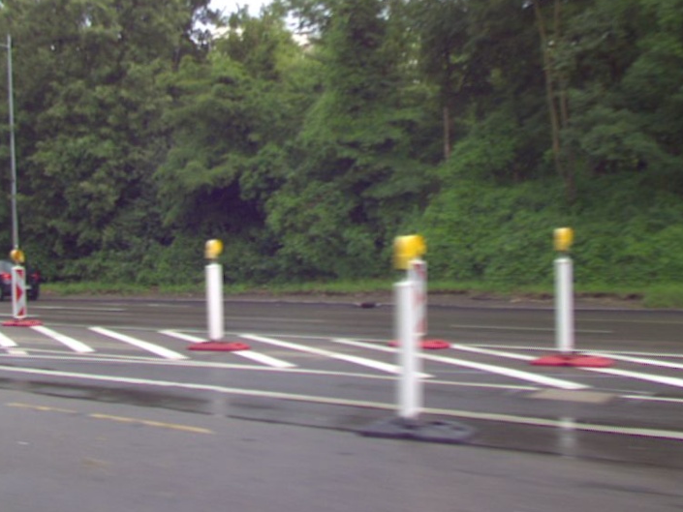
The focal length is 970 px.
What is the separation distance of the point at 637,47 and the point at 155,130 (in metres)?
18.4

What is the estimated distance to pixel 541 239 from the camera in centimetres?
2597

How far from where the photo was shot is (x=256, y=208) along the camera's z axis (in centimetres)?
3383

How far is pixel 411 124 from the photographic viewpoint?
1197 inches

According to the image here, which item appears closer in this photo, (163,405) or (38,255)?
(163,405)

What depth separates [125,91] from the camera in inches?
1471

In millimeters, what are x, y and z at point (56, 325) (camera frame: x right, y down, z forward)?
(-6362, 1504, 20976)

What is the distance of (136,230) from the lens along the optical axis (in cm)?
3568

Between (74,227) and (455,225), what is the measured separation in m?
16.5

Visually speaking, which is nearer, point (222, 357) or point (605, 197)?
point (222, 357)

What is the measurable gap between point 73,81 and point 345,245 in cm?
1407

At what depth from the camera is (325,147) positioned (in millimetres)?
29794

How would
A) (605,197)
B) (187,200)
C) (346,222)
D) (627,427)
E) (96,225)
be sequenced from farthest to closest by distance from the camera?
(96,225) → (187,200) → (346,222) → (605,197) → (627,427)

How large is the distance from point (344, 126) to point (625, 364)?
63.7 feet

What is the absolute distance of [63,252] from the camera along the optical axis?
37618 mm

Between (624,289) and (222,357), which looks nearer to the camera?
(222,357)

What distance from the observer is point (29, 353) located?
588 inches

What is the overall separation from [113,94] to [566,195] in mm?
17925

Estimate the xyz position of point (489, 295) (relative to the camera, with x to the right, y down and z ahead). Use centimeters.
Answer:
(376, 101, 2566)

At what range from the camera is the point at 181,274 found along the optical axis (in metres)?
33.6

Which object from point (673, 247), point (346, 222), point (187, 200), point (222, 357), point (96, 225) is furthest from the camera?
point (96, 225)

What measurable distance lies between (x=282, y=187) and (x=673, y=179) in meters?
11.7

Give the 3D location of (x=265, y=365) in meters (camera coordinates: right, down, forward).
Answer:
(-1.02, 1.40, 12.69)
